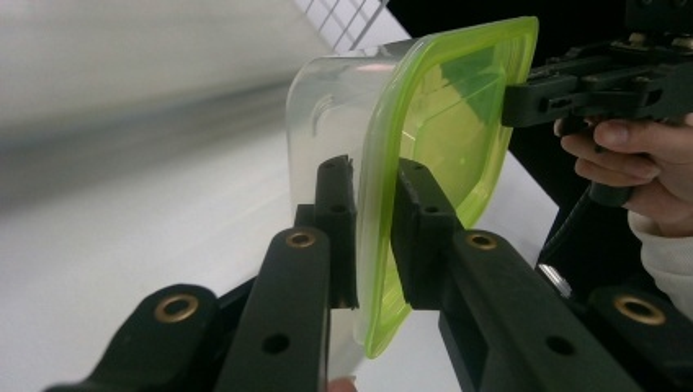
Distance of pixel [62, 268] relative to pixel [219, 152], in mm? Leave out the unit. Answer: 117
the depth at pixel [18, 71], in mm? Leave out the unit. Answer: 196
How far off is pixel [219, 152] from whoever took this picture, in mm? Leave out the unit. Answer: 254
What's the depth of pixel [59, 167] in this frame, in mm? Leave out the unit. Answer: 191
